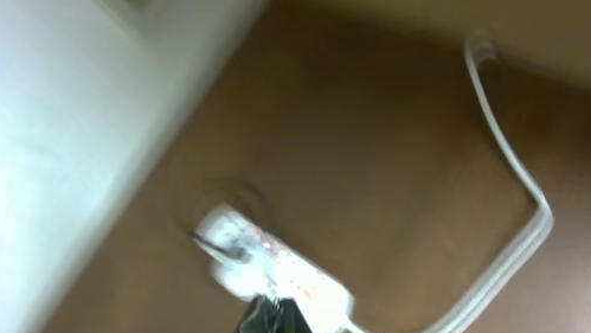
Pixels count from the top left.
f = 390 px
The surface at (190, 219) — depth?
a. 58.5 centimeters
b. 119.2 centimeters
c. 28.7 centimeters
a
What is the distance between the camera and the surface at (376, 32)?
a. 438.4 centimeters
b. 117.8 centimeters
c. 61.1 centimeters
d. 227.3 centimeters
c
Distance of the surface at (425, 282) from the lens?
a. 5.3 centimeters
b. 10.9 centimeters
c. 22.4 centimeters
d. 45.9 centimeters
d
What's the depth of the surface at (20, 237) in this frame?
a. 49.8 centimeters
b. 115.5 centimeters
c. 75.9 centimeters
a
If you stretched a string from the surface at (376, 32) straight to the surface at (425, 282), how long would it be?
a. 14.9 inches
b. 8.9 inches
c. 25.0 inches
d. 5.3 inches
a
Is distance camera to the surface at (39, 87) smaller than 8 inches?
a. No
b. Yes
a
